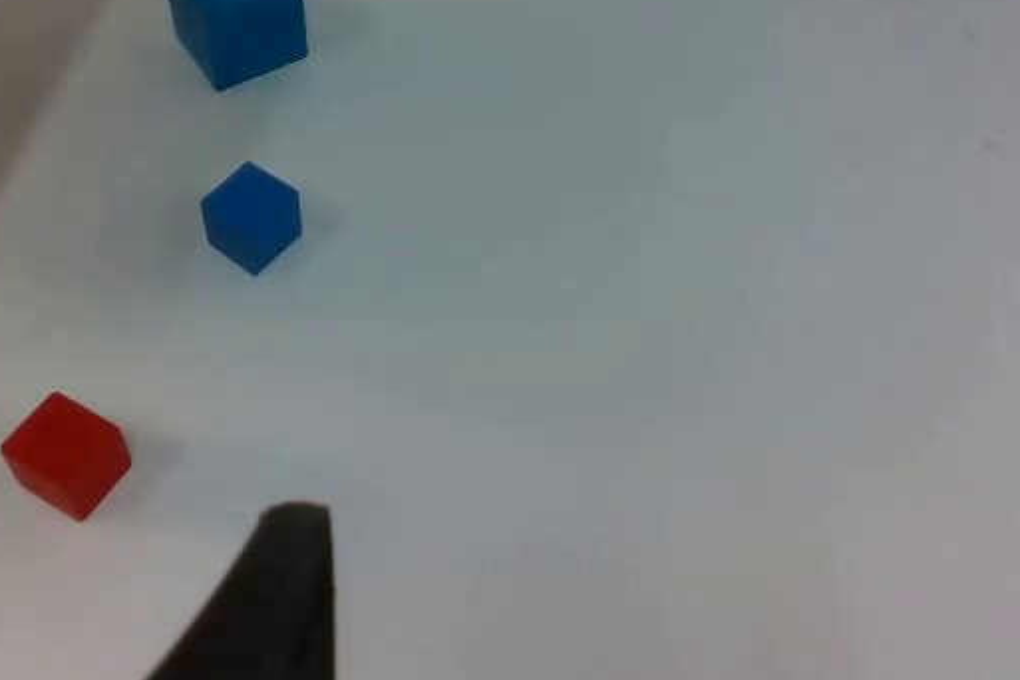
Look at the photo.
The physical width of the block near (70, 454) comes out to 1.5 inches.
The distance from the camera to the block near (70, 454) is 16.3 inches.
